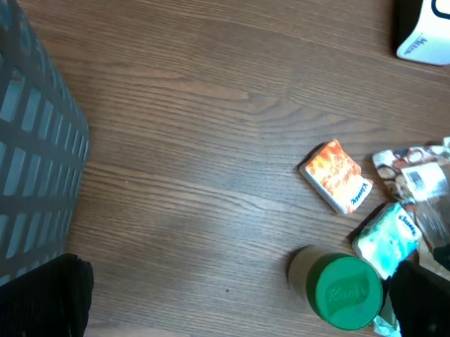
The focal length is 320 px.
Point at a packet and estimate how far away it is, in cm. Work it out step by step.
Location: (331, 172)
Edge pixels: (315, 153), (360, 203)
Apparent size = √((360 - 315)² + (203 - 153)²) = 67 px
Actual size ≈ 7.6 cm
Depth = focal length · actual size / apparent size = 320 · 7.6 / 67 = 36.3 cm
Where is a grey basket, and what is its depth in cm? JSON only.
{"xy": [4, 129], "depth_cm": 15.5}
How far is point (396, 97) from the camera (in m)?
0.425
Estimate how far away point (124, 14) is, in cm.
39.0
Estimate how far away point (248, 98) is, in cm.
39.6
